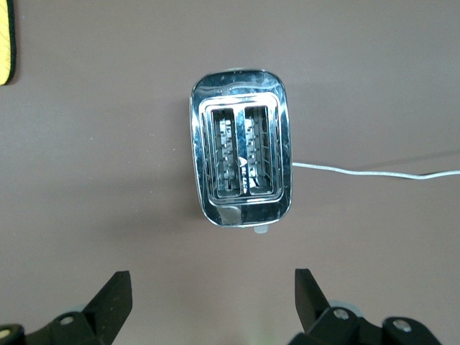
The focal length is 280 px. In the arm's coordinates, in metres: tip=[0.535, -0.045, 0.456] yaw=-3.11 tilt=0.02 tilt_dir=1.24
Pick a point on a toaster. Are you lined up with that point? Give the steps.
Toaster: pixel (241, 157)
Going straight down, the gripper lands at: (225, 184)
Offset right in the picture ≈ 0.028 m
Offset up in the picture ≈ 0.045 m
Picture right, in the arm's axes = (cos(yaw), sin(yaw)) = (cos(-3.11), sin(-3.11)) = (-1.000, -0.032)
Picture up, in the arm's axes = (-sin(yaw), cos(yaw)) = (0.032, -1.000)
Move = offset right × picture right + offset up × picture up = 0.028 × (-1.000, -0.032) + 0.045 × (0.032, -1.000) = (-0.027, -0.046) m
Goal = tip + move = (0.535, -0.045) + (-0.027, -0.046) = (0.508, -0.091) m
Distance to move = √((-0.027)² + (-0.046)²) = 0.053 m
Lined up (within 0.02 m)? 0.053 ≥ 0.02, so no
